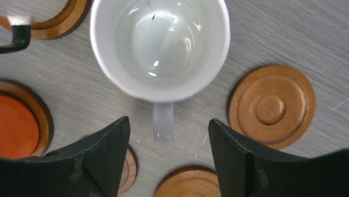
<question>Which direction and how far sideways to align the fingertips with the white cup located at [159, 45]? Answer in centimetres. Round it.</question>
<answer>left: 1</answer>
